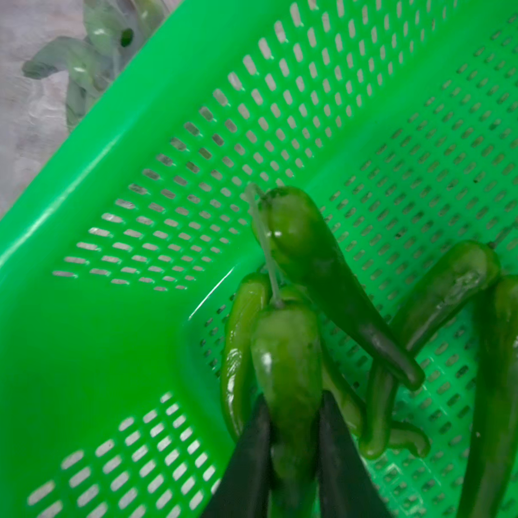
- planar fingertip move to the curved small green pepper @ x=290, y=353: left: 0.001 m; up: 0.032 m
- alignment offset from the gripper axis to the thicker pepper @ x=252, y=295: left: 0.022 m; up: 0.001 m
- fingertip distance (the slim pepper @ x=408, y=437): 0.075 m
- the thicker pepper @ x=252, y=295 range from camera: 0.148 m
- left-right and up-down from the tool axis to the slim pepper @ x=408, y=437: right: 0.054 m; down: 0.048 m
